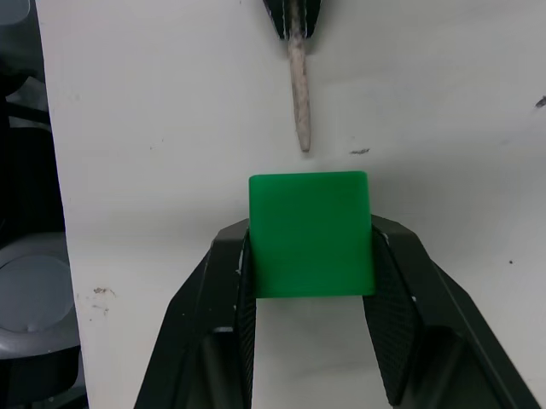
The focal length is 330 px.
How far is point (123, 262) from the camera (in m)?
0.109
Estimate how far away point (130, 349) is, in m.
0.105
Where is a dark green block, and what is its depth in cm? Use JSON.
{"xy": [310, 217], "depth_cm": 7.8}
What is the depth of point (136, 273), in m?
0.108
